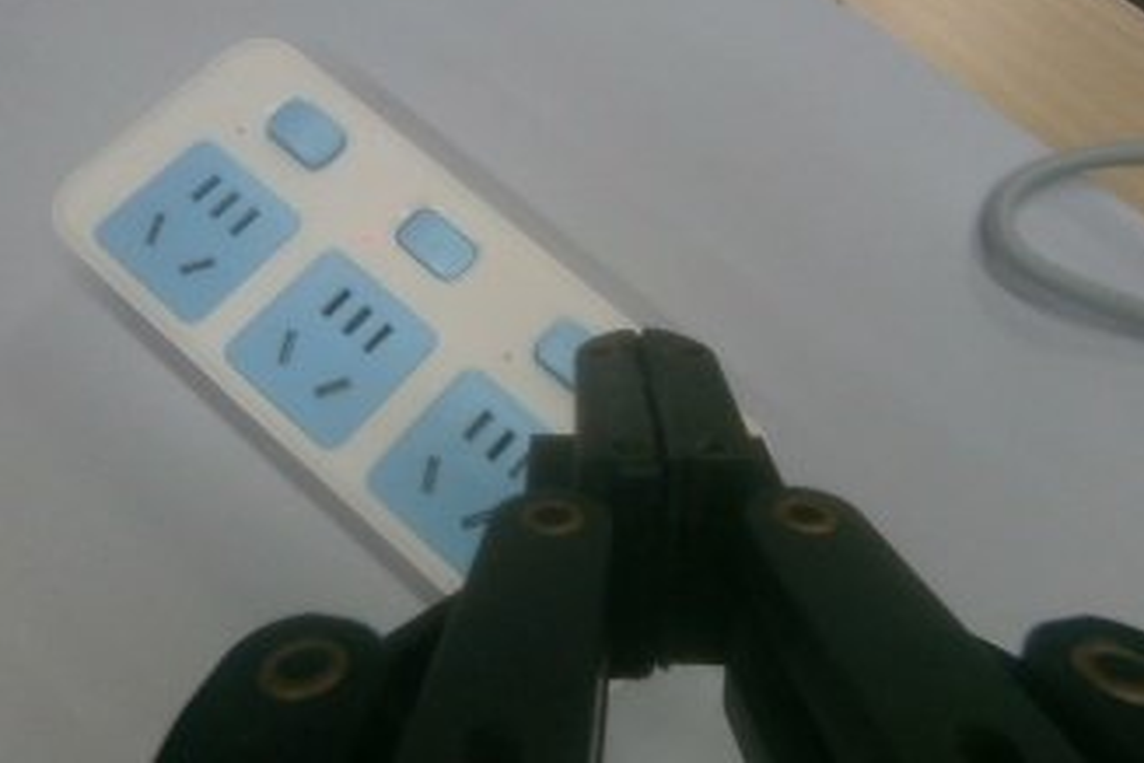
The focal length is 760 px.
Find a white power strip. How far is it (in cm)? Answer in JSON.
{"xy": [180, 134], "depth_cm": 17.8}
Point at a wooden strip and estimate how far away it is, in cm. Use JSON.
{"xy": [1037, 29], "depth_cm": 27.3}
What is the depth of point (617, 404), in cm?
9.4
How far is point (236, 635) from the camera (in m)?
0.175
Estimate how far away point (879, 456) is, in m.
0.200
